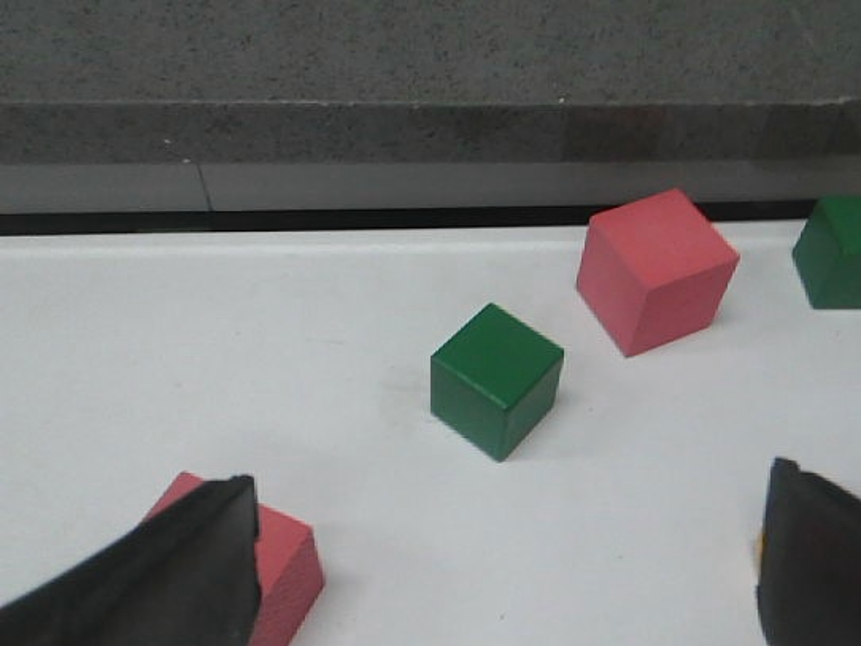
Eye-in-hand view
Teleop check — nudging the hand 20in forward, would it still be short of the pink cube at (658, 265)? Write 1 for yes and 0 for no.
0
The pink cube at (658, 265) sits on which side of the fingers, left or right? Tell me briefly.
Going by the photo, right.
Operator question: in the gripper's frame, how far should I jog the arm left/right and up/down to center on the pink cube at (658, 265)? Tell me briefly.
Go 3.2in to the right and 1.2in down.
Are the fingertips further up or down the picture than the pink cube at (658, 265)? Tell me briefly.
In the picture, the fingertips appear further down.
